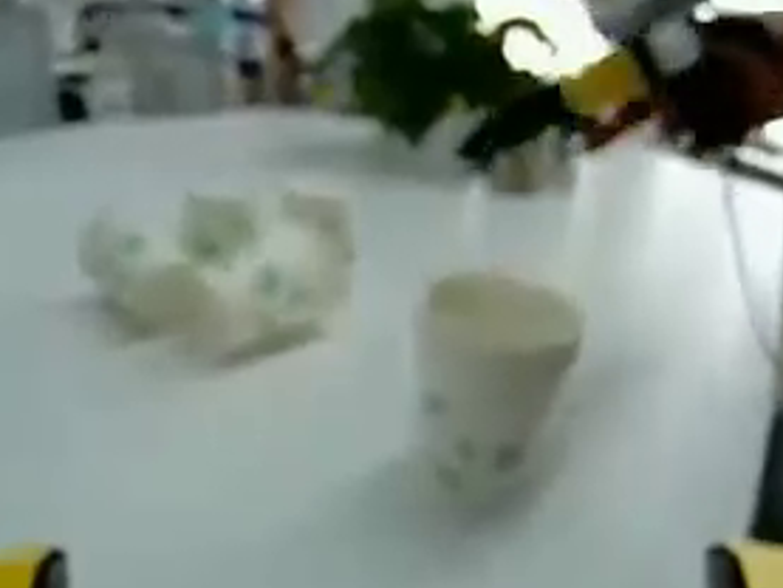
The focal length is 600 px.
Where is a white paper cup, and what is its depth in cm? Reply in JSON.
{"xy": [496, 337], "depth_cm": 23.4}
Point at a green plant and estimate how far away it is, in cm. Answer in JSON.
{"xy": [419, 57], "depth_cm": 80.6}
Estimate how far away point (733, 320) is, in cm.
53.6
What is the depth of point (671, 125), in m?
0.342
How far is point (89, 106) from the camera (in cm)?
243.6
